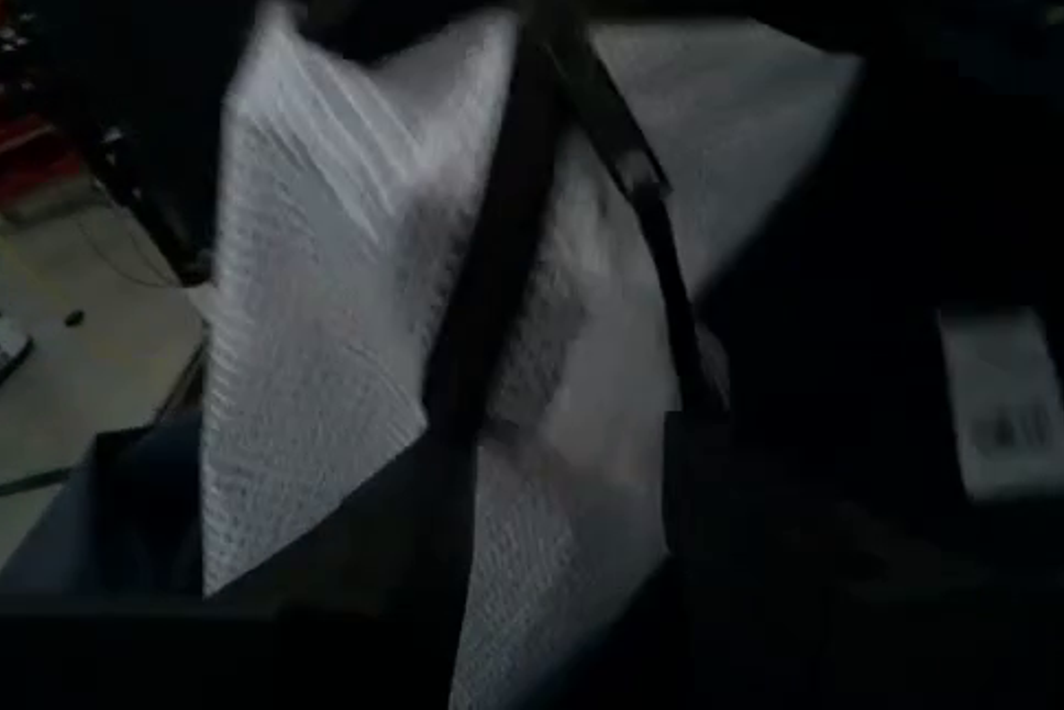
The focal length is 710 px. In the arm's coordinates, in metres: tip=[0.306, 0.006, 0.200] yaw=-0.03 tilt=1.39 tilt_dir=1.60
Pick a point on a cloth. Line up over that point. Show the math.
Cloth: at (359, 146)
Spot straight below the gripper: (555, 445)
Error right in the picture ≈ -0.017 m
Error up in the picture ≈ 0.030 m
Picture right, in the arm's axes = (cos(yaw), sin(yaw)) = (cos(-0.03), sin(-0.03)) = (1.000, -0.030)
Picture up, in the arm's axes = (-sin(yaw), cos(yaw)) = (0.030, 1.000)
Move = error right × picture right + error up × picture up = -0.017 × (1.000, -0.030) + 0.030 × (0.030, 1.000) = (-0.016, 0.031) m
Goal = tip + move = (0.306, 0.006) + (-0.016, 0.031) = (0.290, 0.037) m
Distance to move = √((-0.016)² + 0.031²) = 0.035 m
Lined up to begin with (within 0.02 m)? 0.035 ≥ 0.02, so no
